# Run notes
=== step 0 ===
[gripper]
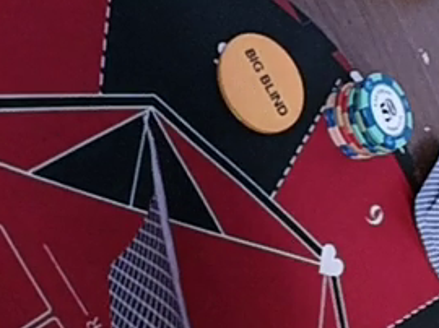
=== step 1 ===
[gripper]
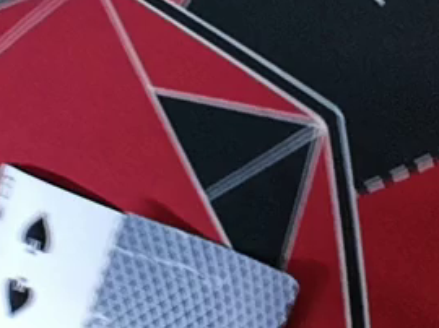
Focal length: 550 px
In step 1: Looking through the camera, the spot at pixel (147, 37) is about 19 centimeters away.
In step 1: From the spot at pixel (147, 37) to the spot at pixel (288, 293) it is 10 centimeters.
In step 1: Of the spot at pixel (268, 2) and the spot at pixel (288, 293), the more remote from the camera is the spot at pixel (268, 2).
